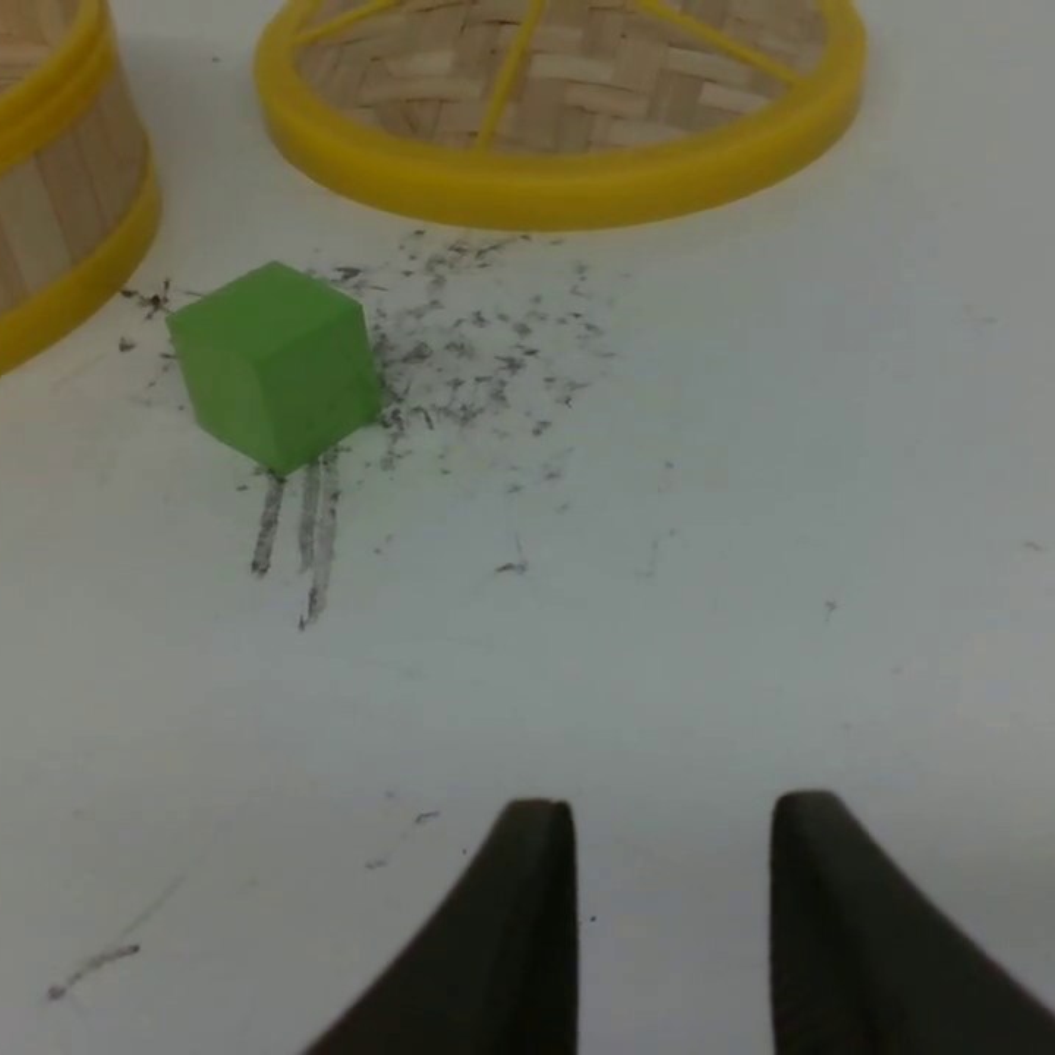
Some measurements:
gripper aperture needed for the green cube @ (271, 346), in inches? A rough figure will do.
Roughly 2 in.
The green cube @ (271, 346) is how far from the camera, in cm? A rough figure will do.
Roughly 32 cm.
